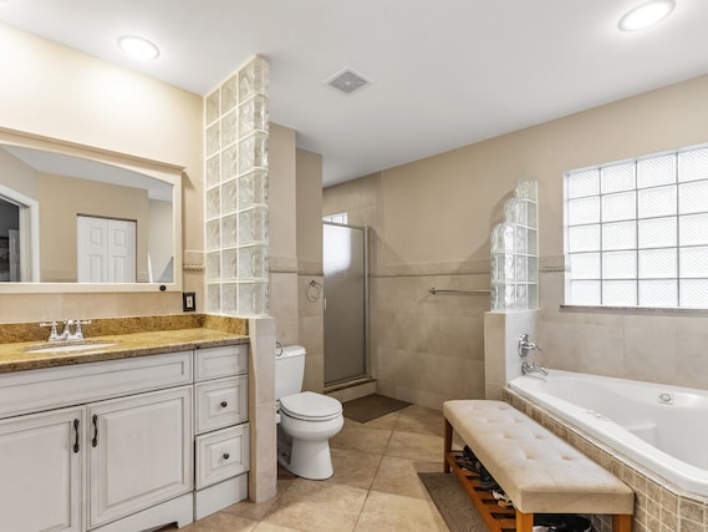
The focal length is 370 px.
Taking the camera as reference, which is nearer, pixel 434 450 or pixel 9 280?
pixel 9 280

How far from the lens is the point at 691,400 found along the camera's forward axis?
2136 mm

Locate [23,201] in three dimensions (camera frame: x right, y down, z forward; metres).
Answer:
(-1.68, -0.33, 1.80)

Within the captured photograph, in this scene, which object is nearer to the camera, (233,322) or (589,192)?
(233,322)

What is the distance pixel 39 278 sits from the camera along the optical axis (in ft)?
5.97

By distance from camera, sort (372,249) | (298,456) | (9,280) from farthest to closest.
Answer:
1. (372,249)
2. (298,456)
3. (9,280)

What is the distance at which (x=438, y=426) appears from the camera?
305 centimetres

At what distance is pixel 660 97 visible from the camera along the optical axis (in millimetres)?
2422

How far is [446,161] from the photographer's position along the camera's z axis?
347 cm

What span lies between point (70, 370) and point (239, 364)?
2.44 feet

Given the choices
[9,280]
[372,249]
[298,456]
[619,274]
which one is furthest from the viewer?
[372,249]

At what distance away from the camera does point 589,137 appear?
2691 millimetres

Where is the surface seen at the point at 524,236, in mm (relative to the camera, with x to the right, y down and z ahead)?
(1250, -220, 2770)

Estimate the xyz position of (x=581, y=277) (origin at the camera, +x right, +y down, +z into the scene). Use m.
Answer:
(1.68, 0.08, 2.80)

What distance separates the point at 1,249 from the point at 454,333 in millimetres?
3150

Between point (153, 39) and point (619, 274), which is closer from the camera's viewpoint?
point (153, 39)

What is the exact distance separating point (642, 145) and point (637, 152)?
0.05m

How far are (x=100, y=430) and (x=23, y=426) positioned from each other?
262 millimetres

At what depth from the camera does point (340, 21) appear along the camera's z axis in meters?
1.78

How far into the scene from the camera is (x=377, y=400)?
3706 mm

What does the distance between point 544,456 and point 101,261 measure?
7.91ft

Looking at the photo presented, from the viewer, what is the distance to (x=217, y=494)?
6.10 ft

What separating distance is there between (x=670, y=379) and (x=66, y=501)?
10.6 feet
